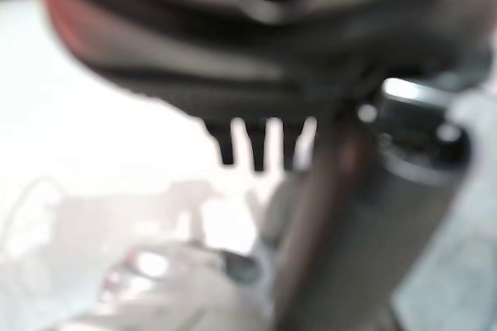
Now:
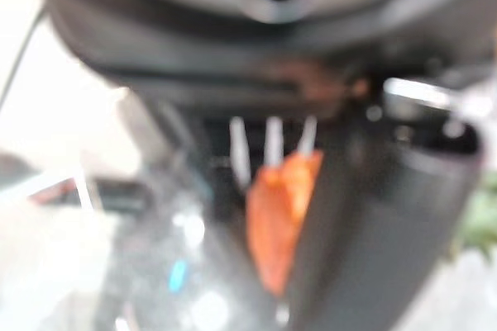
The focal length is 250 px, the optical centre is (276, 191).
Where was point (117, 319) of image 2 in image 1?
out of view
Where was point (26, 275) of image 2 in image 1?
out of view
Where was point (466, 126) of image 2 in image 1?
on the gripper
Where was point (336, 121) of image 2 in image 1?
on the gripper
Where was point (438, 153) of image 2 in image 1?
on the gripper
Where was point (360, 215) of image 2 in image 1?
on the gripper
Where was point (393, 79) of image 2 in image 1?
on the gripper
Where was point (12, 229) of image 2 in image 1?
out of view
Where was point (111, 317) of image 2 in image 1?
out of view
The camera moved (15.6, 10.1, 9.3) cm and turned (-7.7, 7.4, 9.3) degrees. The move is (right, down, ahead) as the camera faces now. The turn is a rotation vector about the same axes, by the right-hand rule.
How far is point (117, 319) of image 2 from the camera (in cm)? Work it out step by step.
In image 1: out of view, so can't triangulate
Depth by eye: about 14.2 cm
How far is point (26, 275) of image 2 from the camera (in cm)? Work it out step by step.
In image 1: out of view, so can't triangulate
Depth by eye: about 12.6 cm
